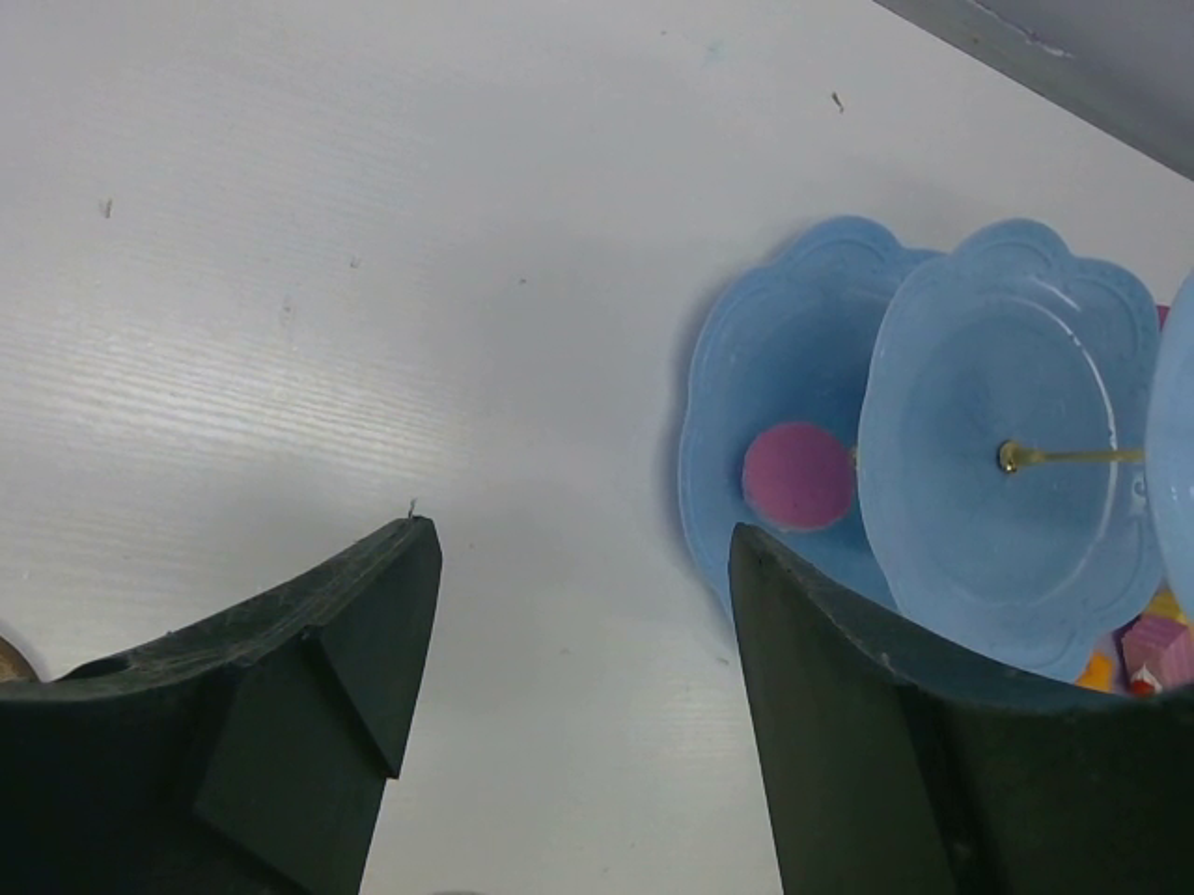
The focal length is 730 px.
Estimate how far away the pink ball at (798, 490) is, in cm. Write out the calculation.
Real size ≈ 5.3 cm
Edge pixels: (798, 424), (798, 530)
Apparent size = 530 - 424 = 106 px
Depth = focal length × real size / apparent size = 730 × 5.3 / 106 = 36.5 cm
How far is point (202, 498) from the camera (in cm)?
29.0
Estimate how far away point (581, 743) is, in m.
0.355
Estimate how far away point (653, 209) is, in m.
0.371
